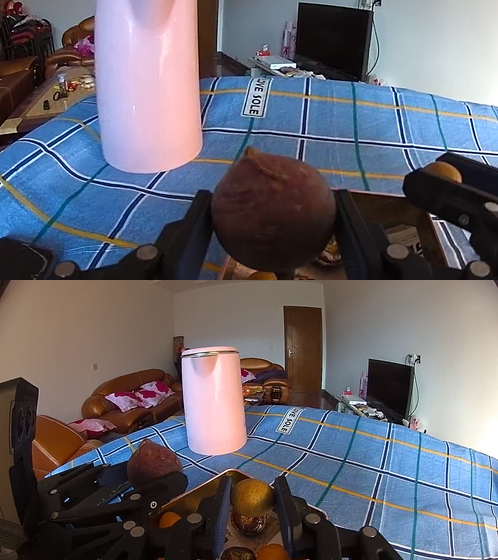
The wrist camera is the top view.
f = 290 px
Input: width of the round purple-brown fruit at 273,211, in cm?
Output: 4.4
Input: checking depth order, the round purple-brown fruit at 273,211 or the tall pink kettle at 148,79 nearer the camera?
Output: round purple-brown fruit
